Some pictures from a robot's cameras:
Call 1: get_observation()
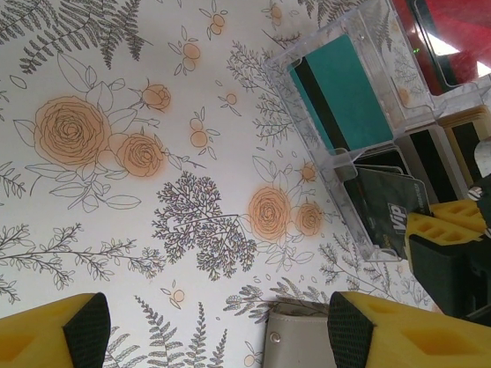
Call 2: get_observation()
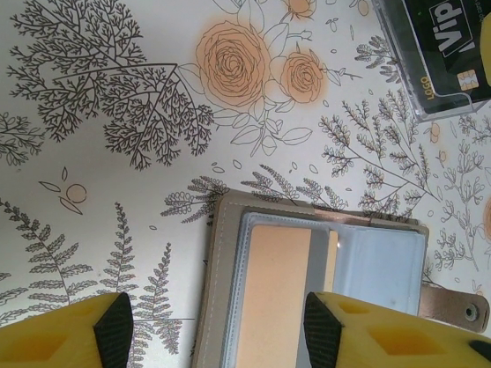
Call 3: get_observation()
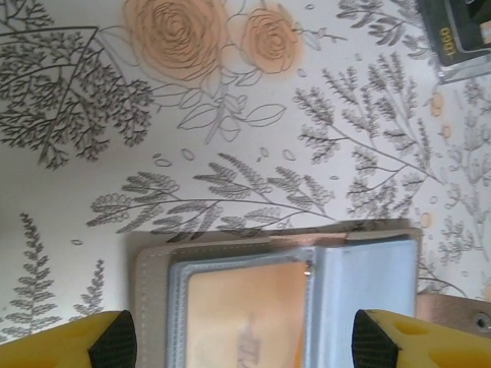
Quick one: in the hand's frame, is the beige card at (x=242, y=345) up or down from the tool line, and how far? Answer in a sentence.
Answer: That's 0.051 m down, gripper frame.
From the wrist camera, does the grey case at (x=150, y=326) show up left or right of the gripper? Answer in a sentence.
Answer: For the grey case at (x=150, y=326), it's left.
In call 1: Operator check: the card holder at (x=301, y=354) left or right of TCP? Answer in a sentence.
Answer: Pretty sure it's right.
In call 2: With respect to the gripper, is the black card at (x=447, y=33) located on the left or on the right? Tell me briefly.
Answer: Right, that's it.
